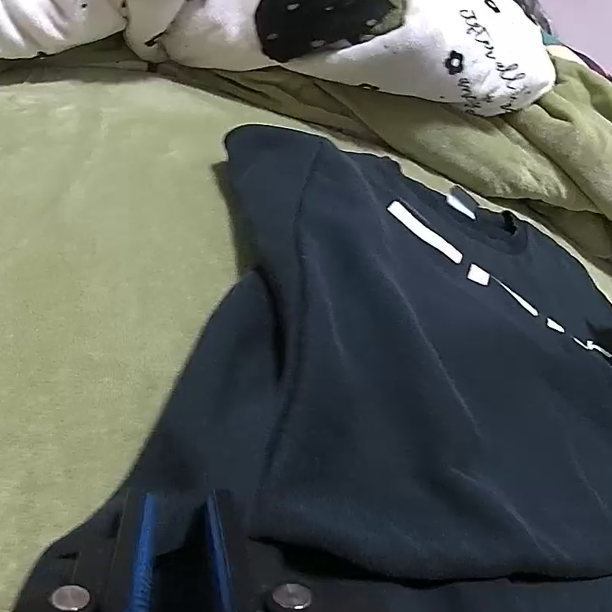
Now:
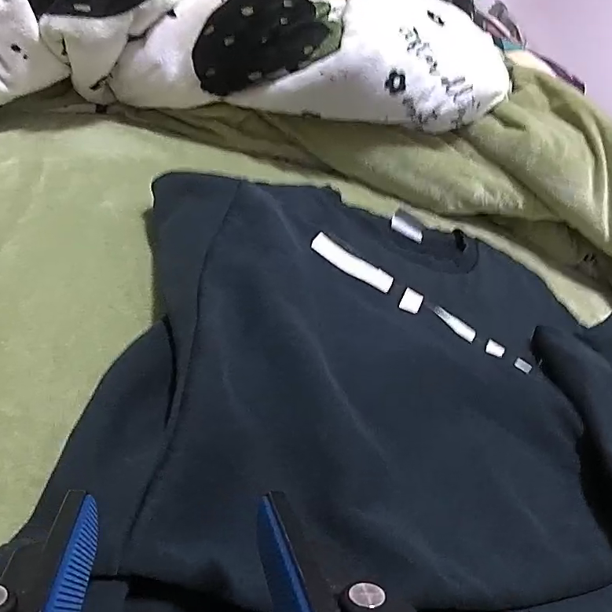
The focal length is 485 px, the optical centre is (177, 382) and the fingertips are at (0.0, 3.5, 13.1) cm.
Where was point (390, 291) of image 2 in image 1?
[460, 263]
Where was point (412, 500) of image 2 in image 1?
[501, 466]
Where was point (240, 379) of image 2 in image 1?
[347, 332]
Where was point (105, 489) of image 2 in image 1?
[221, 445]
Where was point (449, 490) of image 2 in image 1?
[531, 459]
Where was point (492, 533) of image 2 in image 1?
[568, 503]
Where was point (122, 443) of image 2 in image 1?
[234, 394]
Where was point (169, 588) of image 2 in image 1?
[301, 551]
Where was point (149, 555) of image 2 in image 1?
[282, 515]
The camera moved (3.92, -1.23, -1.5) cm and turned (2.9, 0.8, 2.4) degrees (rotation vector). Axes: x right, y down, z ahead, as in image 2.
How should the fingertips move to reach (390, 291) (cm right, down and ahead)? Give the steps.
Same point in image 1: (460, 263)
Lens distortion: too large to triangulate
Depth by eye ≈ 28.3 cm
Right of the camera ≈ 13.5 cm
Down from the camera ≈ -5.8 cm
From the fingertips = (right, down, depth) − fingertips = (13.5, -5.8, 28.3) − (0.0, 3.5, 13.1) = (13.5, -9.3, 15.2) cm
Between the fingers? no
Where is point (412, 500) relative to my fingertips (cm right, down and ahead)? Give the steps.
Same point in image 1: (501, 466)
Lens distortion: too large to triangulate
Depth by eye ≈ 19.5 cm
Right of the camera ≈ 10.6 cm
Down from the camera ≈ 5.3 cm
From the fingertips = (right, down, depth) − fingertips = (10.6, 5.3, 19.5) − (0.0, 3.5, 13.1) = (10.6, 1.8, 6.4) cm
Between the fingers? no
